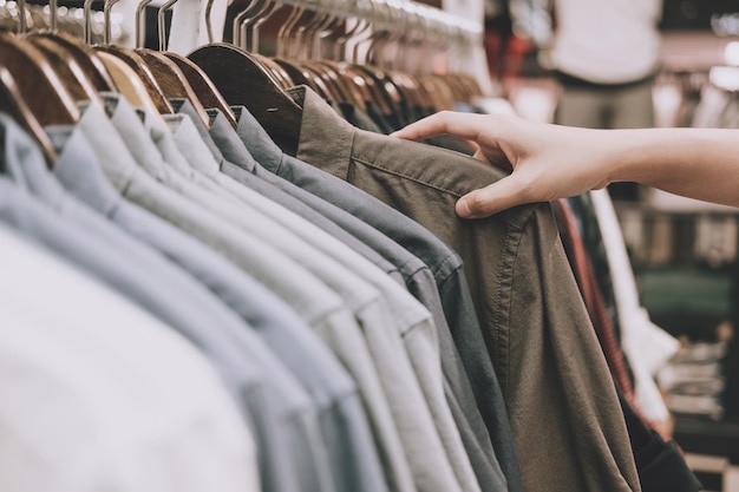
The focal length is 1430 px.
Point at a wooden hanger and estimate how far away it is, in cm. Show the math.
Pixel: (252, 91)
Edges: (201, 46), (299, 135)
Size in the image = sqrt((299 - 201)**2 + (135 - 46)**2) = 132 px
Real size ~ 10.6 cm
Depth = focal length * real size / size in the image = 1430 * 10.6 / 132 = 114.8 cm
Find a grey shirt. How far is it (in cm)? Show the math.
Pixel: (275, 191)
Edges: (171, 102), (400, 281)
Size in the image = sqrt((400 - 171)**2 + (281 - 102)**2) = 291 px
Real size ~ 19.8 cm
Depth = focal length * real size / size in the image = 1430 * 19.8 / 291 = 97.3 cm
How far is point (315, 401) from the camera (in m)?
0.817
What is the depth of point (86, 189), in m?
0.861
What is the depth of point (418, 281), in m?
0.972
